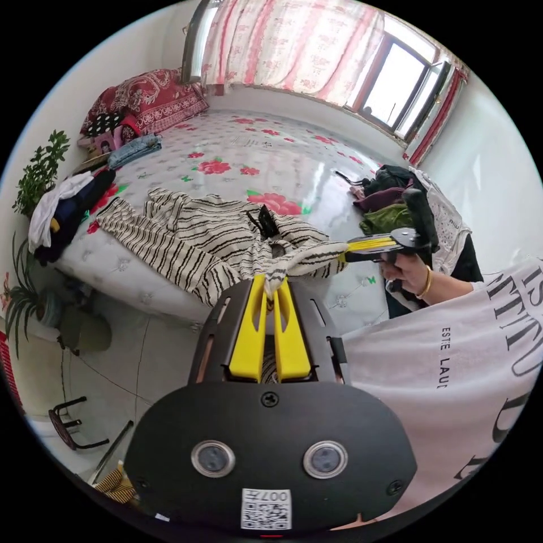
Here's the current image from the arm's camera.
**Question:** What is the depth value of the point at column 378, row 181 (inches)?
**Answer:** 22.3 inches

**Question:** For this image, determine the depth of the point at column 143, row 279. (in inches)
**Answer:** 11.6 inches

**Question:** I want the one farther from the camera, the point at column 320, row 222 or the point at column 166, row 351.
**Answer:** the point at column 166, row 351

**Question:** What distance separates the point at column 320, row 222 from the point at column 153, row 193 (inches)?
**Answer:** 23.1 inches

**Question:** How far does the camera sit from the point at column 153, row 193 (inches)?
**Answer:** 16.1 inches

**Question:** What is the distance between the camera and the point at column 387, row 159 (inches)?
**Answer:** 53.5 inches

